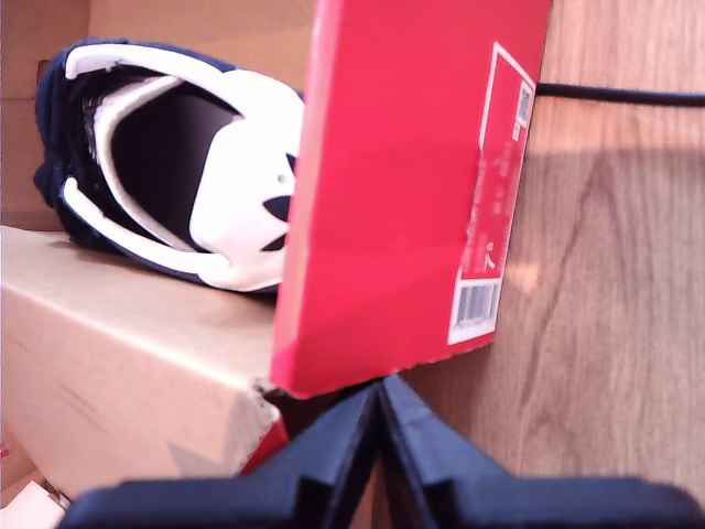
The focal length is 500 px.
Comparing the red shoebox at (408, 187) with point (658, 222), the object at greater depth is point (658, 222).
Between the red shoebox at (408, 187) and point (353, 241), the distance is 0.9 inches.
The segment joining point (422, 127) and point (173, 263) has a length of 4.0 inches.
